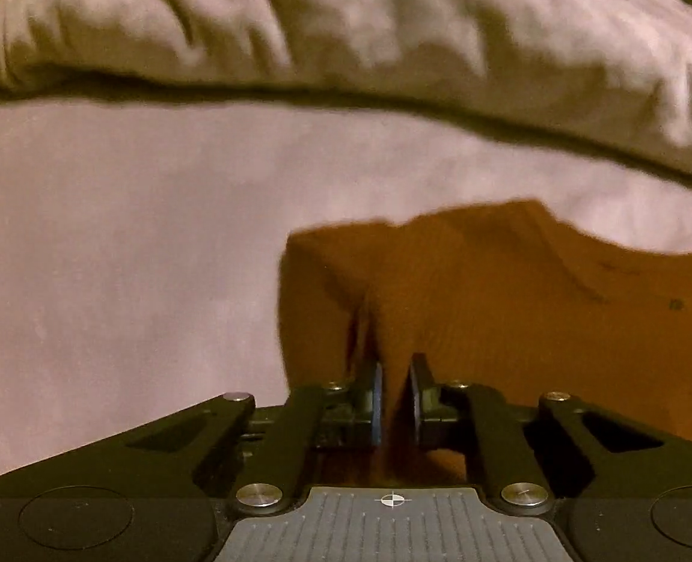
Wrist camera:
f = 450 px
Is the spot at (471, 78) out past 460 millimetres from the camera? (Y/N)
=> N
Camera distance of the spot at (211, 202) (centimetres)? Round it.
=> 26 centimetres
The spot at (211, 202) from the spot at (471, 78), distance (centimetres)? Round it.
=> 21 centimetres
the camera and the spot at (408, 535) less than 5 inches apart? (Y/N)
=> Y
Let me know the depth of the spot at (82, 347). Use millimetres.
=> 187 millimetres
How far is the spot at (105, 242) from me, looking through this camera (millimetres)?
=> 225 millimetres
